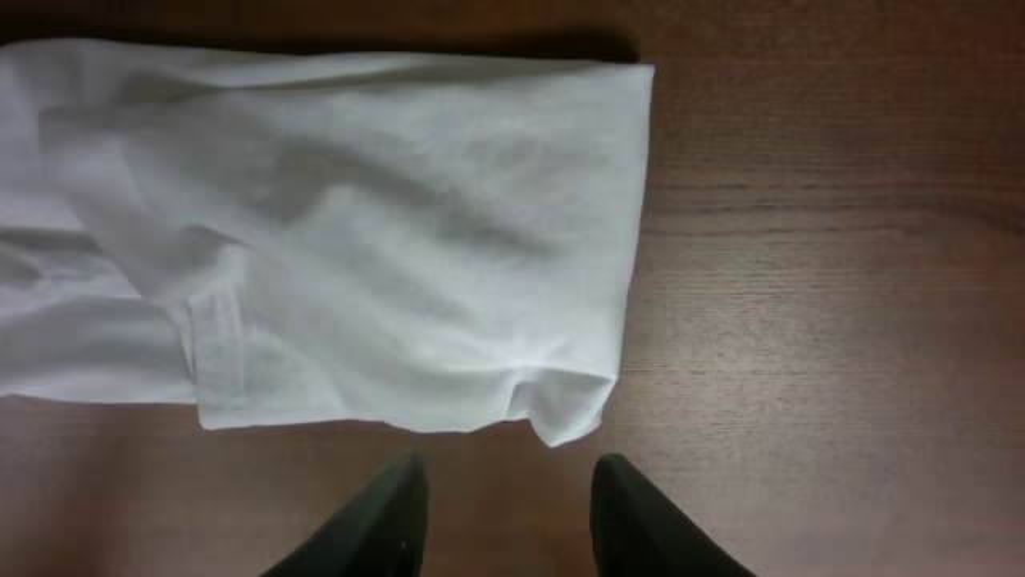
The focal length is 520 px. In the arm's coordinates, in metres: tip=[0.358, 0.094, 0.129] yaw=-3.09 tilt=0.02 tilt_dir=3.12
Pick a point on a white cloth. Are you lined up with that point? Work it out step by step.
White cloth: at (364, 209)
Where the gripper would land: (502, 247)
Error right in the picture ~ -0.052 m
Error up in the picture ~ 0.016 m
Picture right, in the arm's axes = (cos(yaw), sin(yaw)) = (cos(-3.09), sin(-3.09)) = (-0.999, -0.052)
Picture up, in the arm's axes = (-sin(yaw), cos(yaw)) = (0.052, -0.999)
Move = error right * picture right + error up * picture up = -0.052 * (-0.999, -0.052) + 0.016 * (0.052, -0.999) = (0.053, -0.013) m
New position = tip + move = (0.358, 0.094) + (0.053, -0.013) = (0.411, 0.081) m
Length of the move = sqrt(0.053**2 + (-0.013)**2) = 0.055 m
Lined up (within 0.02 m)? 0.055 >= 0.02, so no
